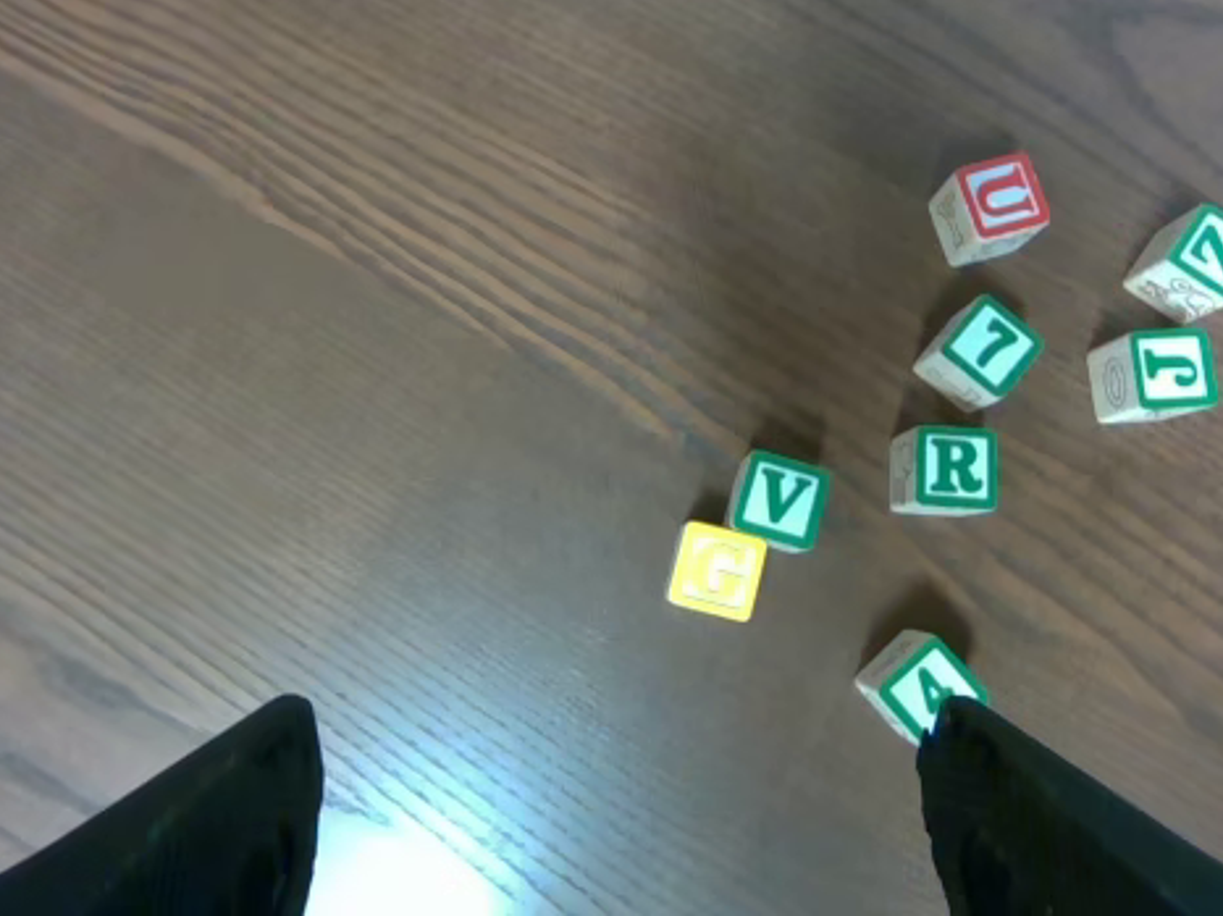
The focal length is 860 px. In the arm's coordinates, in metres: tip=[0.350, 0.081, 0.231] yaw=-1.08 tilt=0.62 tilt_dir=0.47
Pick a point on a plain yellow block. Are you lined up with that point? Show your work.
Plain yellow block: pixel (723, 557)
Where the gripper would land if it went straight down: (603, 635)
Offset right in the picture ≈ 0.041 m
Offset up in the picture ≈ 0.029 m
Picture right, in the arm's axes = (cos(yaw), sin(yaw)) = (cos(-1.08), sin(-1.08)) = (0.471, -0.882)
Picture up, in the arm's axes = (-sin(yaw), cos(yaw)) = (0.882, 0.471)
Move = offset right * picture right + offset up * picture up = 0.041 * (0.471, -0.882) + 0.029 * (0.882, 0.471) = (0.045, -0.023) m
New position = tip + move = (0.350, 0.081) + (0.045, -0.023) = (0.395, 0.058) m
Length of the move = sqrt(0.045^2 + (-0.023)^2) = 0.051 m
Lined up (within 0.02 m)? 0.051 >= 0.02, so no
